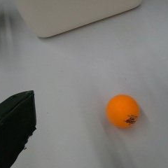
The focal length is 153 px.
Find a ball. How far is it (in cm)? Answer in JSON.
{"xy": [122, 111], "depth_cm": 17.1}
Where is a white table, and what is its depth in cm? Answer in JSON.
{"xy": [86, 70], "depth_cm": 25.2}
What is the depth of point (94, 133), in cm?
19.8
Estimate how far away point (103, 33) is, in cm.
29.2
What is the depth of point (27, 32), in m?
0.32
